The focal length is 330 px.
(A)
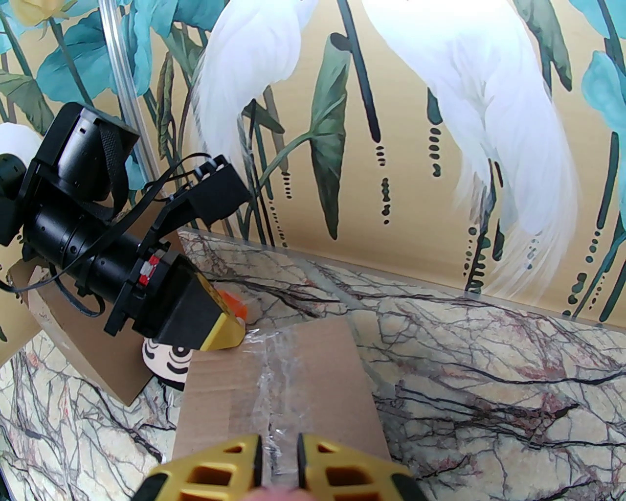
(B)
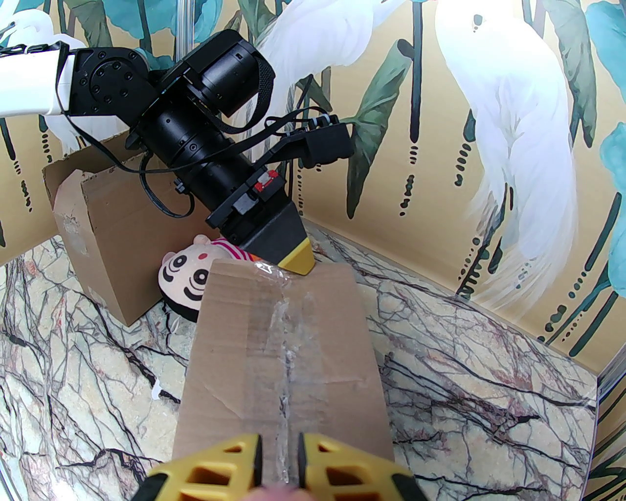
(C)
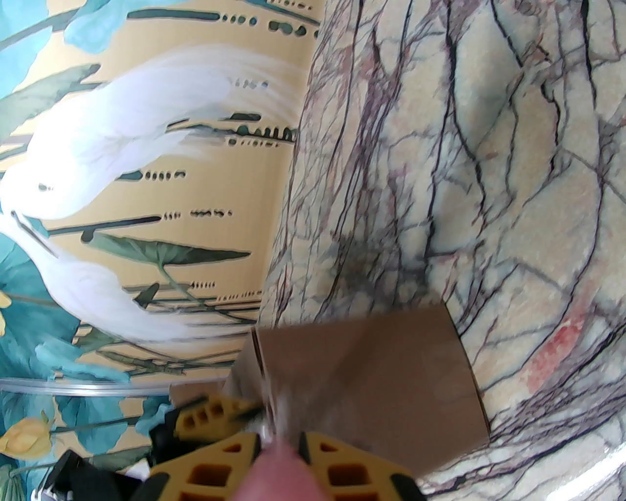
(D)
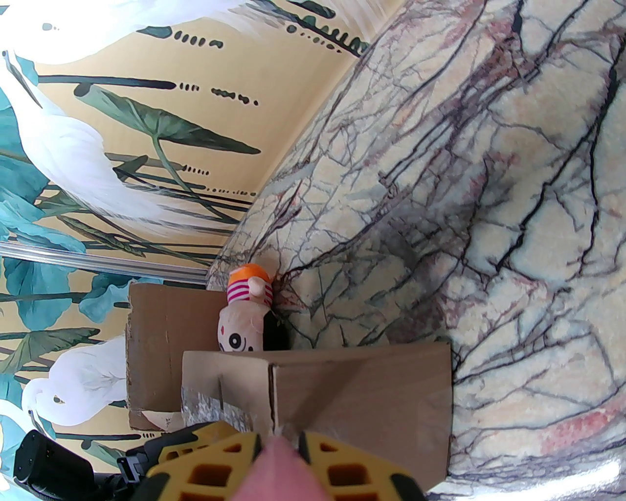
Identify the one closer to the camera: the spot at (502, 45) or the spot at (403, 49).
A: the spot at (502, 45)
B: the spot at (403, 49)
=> A
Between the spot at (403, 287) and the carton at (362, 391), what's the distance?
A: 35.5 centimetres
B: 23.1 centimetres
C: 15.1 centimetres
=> C
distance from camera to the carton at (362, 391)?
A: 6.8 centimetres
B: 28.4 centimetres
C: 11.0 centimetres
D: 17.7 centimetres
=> D
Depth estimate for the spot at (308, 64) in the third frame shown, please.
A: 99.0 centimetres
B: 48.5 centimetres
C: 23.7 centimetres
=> B
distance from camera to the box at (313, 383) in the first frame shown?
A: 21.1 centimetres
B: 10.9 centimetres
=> A
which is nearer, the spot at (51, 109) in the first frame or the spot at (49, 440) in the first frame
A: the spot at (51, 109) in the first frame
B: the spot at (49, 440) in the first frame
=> B
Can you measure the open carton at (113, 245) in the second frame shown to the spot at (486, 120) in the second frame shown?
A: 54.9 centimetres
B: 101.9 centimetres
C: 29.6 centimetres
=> A
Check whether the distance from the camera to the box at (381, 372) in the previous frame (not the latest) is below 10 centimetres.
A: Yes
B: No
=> B
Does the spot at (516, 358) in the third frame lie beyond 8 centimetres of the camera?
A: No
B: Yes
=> B
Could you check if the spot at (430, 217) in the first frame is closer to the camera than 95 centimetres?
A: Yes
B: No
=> A
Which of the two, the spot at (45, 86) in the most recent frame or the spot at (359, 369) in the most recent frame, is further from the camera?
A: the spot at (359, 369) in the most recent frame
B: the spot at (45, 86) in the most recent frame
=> B
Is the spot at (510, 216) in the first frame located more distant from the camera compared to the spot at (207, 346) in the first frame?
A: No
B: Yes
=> B
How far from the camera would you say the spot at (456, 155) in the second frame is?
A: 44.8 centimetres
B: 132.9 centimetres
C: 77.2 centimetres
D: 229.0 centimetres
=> A
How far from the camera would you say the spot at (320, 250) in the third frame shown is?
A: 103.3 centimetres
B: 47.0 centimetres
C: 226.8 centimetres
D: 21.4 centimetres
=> B
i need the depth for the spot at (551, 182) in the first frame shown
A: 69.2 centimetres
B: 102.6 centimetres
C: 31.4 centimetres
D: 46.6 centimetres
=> C
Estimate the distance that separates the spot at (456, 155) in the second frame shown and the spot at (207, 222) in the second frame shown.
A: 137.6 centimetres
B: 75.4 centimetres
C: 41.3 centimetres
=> C
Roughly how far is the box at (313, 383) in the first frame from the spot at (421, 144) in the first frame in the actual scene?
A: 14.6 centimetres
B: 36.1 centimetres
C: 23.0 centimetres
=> B
